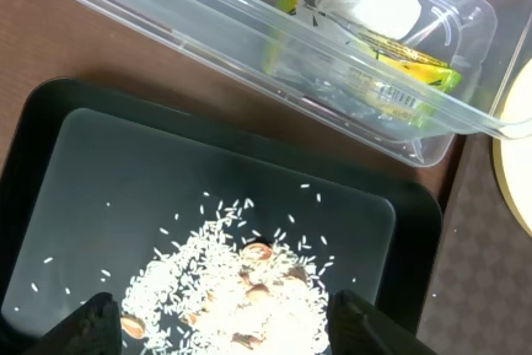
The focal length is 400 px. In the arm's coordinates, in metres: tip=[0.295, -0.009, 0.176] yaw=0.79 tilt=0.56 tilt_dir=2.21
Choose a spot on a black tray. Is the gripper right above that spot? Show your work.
Black tray: pixel (128, 157)
Going straight down, the gripper lands at: (193, 245)
Gap right in the image ≈ -0.047 m
Gap up in the image ≈ 0.060 m
Image right, in the arm's axes = (cos(yaw), sin(yaw)) = (cos(0.79), sin(0.79)) = (0.704, 0.710)
Image up, in the arm's axes = (-sin(yaw), cos(yaw)) = (-0.710, 0.704)
Move = gap right × image right + gap up × image up = -0.047 × (0.704, 0.710) + 0.060 × (-0.710, 0.704) = (-0.076, 0.009) m
Goal = tip + move = (0.295, -0.009) + (-0.076, 0.009) = (0.219, 0.000) m
Length of the move = √((-0.076)² + 0.009²) = 0.077 m
Lined up (within 0.02 m)? 0.077 ≥ 0.02, so no
